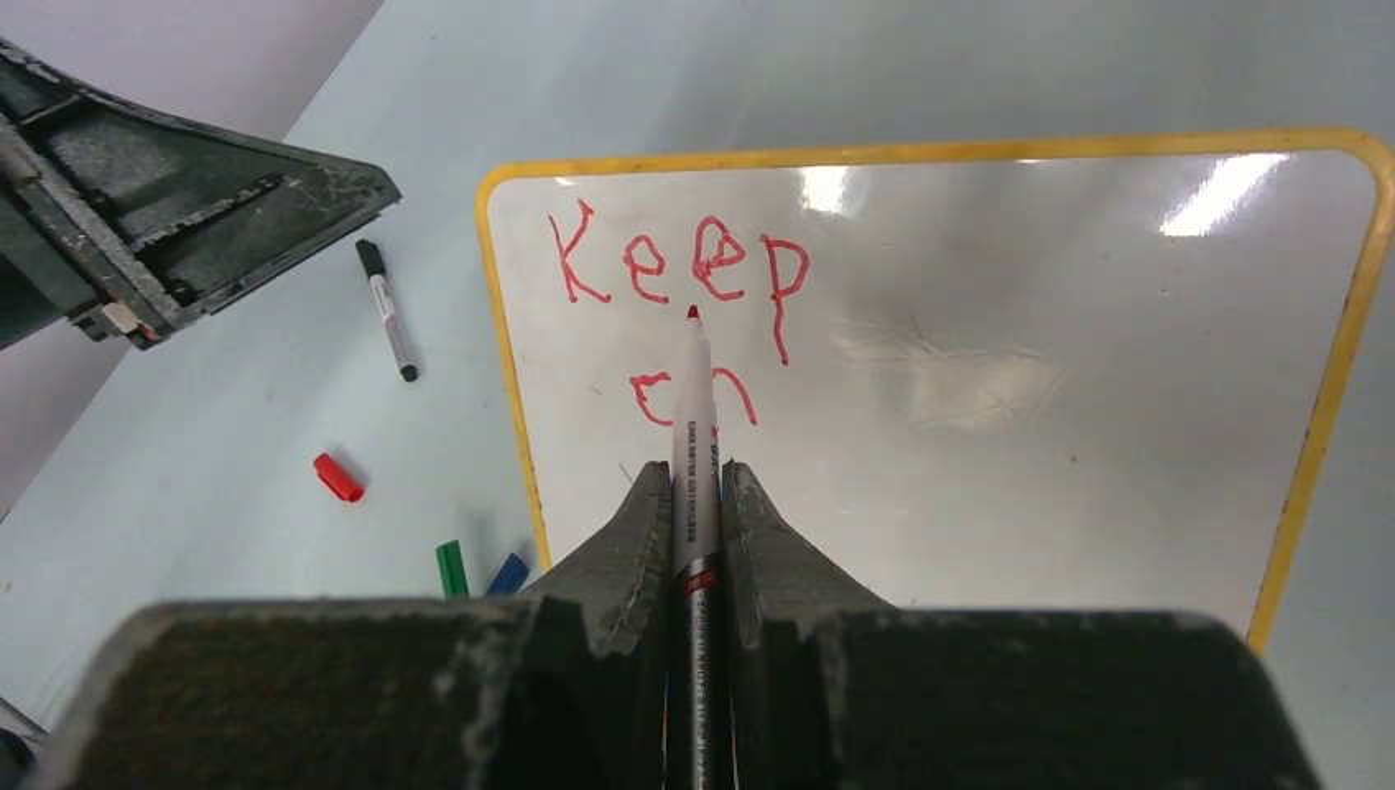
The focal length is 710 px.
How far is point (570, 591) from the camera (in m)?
0.08
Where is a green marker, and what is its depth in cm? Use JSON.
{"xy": [448, 552], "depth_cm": 38.2}
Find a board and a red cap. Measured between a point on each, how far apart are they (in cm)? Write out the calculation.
Board: at (1033, 328), depth ≈ 23.4 cm
Red cap: at (346, 486), depth ≈ 44.6 cm
Gap across the image ≈ 34.5 cm
Depth gap = 44.6 − 23.4 = 21.2 cm
Straight-line distance = √(gap across the image² + depth gap²) = √(34.5² + 21.2²) = 40.5 cm
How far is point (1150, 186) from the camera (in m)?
0.21
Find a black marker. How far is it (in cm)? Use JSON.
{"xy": [370, 255], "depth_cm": 53.1}
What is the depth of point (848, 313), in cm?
25.2
